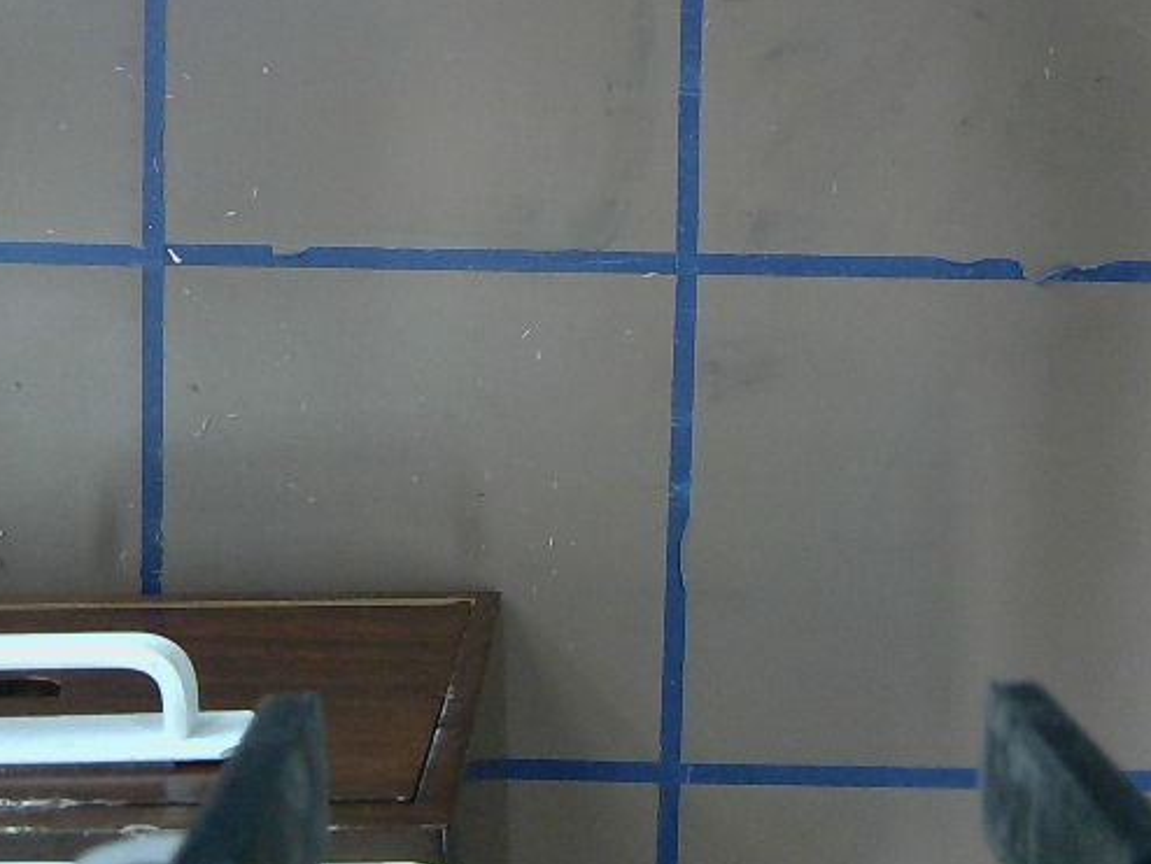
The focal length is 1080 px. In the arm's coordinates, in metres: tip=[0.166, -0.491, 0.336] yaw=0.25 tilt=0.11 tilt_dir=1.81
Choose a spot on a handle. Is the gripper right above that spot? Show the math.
Handle: pixel (173, 734)
Going straight down, the gripper lands at: (597, 456)
Offset right in the image ≈ -0.145 m
Offset up in the image ≈ -0.073 m
Image right, in the arm's axes = (cos(yaw), sin(yaw)) = (cos(0.25), sin(0.25)) = (0.969, 0.247)
Image up, in the arm's axes = (-sin(yaw), cos(yaw)) = (-0.247, 0.969)
Move = offset right × image right + offset up × image up = -0.145 × (0.969, 0.247) + (-0.073) × (-0.247, 0.969) = (-0.122, -0.107) m
Target = tip + move = (0.166, -0.491) + (-0.122, -0.107) = (0.044, -0.598) m
Length of the move = √((-0.122)² + (-0.107)²) = 0.162 m
Lined up (within 0.02 m)? 0.162 ≥ 0.02, so no
